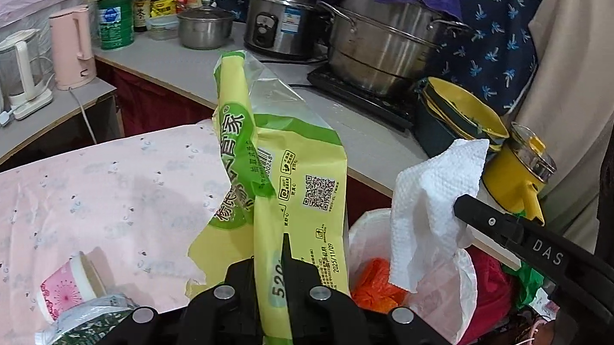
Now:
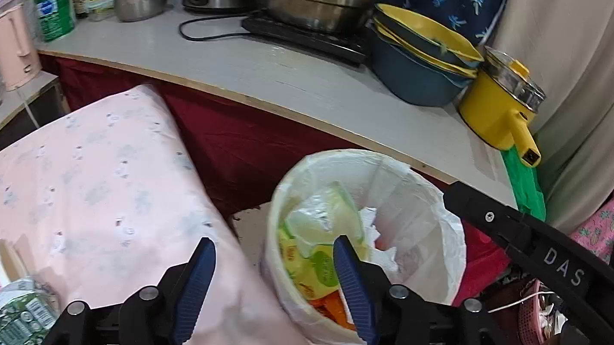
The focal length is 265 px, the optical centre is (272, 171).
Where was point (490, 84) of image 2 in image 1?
[510, 157]
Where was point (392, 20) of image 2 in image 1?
[441, 98]
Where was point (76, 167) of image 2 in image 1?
[157, 192]
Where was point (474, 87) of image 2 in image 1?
[497, 159]
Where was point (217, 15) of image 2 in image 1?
[279, 60]
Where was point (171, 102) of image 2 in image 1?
hidden
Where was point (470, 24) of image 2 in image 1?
[500, 96]
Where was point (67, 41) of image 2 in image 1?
[126, 54]
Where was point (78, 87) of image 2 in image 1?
[129, 100]
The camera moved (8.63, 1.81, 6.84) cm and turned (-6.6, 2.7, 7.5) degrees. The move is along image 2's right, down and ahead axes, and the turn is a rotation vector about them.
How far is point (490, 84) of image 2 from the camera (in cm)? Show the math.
In image 1: (510, 157)
Lens distortion: too large to triangulate
Depth ~ 35.5 cm
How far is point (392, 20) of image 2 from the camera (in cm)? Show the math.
In image 1: (441, 98)
Lens distortion: too large to triangulate
Depth ~ 36.8 cm
